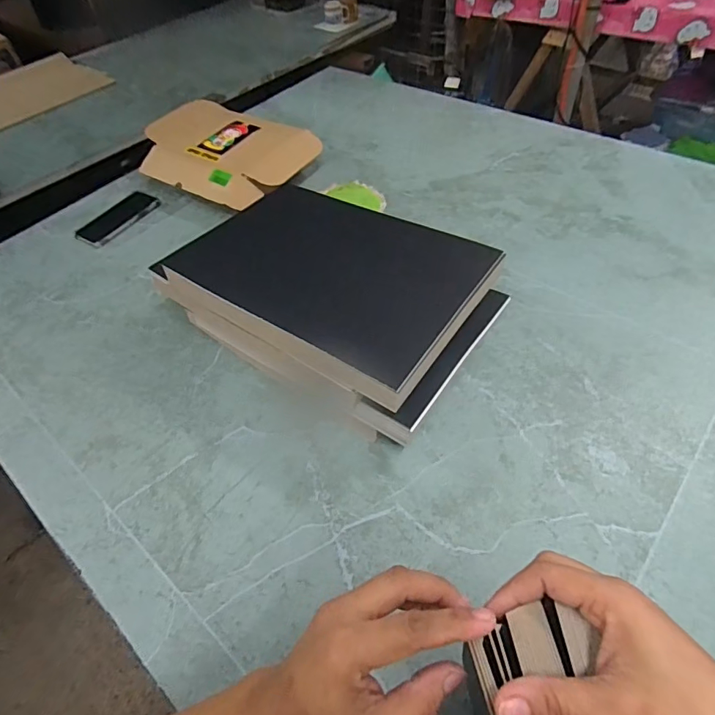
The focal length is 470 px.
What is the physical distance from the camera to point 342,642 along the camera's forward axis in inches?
9.27

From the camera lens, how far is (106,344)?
787 millimetres

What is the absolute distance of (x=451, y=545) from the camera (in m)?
0.52

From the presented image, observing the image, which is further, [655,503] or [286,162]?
[286,162]

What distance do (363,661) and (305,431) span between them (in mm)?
401

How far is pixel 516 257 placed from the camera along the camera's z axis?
819 millimetres

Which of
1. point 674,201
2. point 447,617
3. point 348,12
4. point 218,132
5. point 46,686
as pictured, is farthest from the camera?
point 348,12

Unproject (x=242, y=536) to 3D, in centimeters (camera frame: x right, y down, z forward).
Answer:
(-13.6, 21.2, 55.2)

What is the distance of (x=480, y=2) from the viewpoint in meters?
1.98

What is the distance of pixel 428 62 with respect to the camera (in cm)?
237.0

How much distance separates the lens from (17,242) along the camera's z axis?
3.310 feet

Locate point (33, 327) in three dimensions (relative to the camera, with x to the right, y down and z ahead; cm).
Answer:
(-58.6, -5.5, 84.2)

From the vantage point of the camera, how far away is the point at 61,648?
1316mm

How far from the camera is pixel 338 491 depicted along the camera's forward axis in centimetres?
57.2

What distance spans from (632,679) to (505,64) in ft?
5.60

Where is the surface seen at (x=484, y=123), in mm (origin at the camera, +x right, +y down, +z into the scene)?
(311, -573, 1142)

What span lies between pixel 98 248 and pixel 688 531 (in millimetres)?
1090

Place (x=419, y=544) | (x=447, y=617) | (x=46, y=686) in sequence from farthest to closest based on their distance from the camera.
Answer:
(x=46, y=686)
(x=419, y=544)
(x=447, y=617)

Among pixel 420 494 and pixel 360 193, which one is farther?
pixel 360 193

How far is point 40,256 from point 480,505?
3.258 feet

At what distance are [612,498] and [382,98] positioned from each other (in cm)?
120.3

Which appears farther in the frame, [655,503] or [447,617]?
[655,503]

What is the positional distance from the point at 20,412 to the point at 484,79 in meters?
1.54
